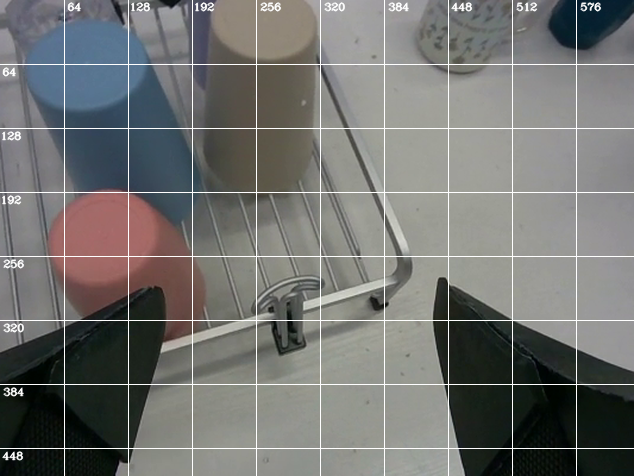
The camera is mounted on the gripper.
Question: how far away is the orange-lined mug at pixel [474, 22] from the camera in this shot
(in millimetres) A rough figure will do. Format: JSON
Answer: {"estimate_mm": 432}

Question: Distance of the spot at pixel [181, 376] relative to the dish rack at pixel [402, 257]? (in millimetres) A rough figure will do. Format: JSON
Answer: {"estimate_mm": 187}

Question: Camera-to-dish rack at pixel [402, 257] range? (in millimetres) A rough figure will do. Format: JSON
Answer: {"estimate_mm": 302}

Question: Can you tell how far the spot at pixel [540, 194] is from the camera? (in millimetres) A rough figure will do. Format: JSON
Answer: {"estimate_mm": 449}

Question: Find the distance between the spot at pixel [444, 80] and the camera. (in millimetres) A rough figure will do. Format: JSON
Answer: {"estimate_mm": 492}

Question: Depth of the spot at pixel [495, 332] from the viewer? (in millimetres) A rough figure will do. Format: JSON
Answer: {"estimate_mm": 102}

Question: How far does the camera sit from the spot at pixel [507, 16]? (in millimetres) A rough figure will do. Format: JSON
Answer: {"estimate_mm": 425}

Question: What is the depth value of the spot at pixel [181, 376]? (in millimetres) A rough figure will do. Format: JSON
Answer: {"estimate_mm": 345}

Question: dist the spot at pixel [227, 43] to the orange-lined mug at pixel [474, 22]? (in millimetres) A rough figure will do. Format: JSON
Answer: {"estimate_mm": 285}

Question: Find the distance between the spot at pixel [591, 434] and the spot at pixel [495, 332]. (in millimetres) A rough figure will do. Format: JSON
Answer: {"estimate_mm": 40}

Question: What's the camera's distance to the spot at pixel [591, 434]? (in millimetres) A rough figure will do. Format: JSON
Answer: {"estimate_mm": 63}

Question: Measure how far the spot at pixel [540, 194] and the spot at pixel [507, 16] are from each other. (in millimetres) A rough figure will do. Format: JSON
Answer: {"estimate_mm": 170}

